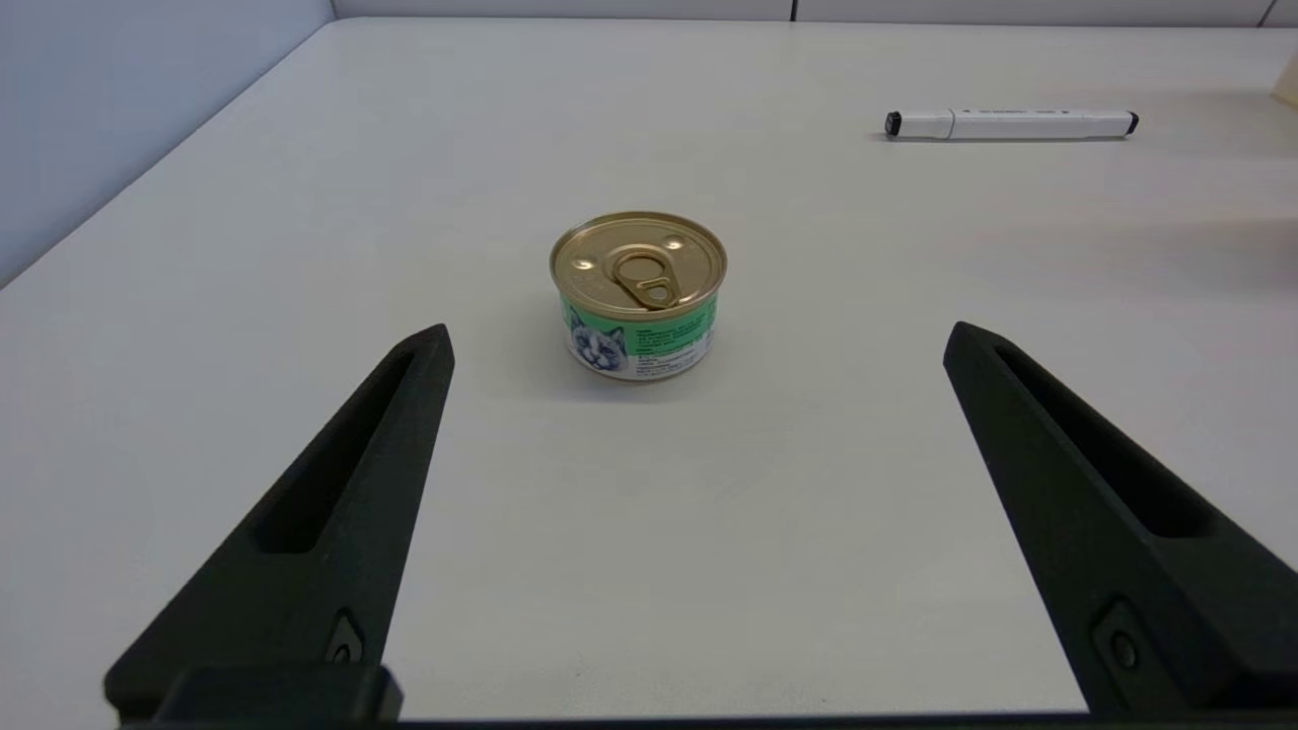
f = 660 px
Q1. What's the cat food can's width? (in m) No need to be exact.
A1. about 0.05 metres

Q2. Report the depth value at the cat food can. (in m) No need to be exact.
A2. about 0.24 metres

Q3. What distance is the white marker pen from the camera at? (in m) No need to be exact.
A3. about 0.39 metres

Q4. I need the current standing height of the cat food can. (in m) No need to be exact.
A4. about 0.04 metres

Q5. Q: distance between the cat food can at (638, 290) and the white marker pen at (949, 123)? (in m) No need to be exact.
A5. about 0.27 metres

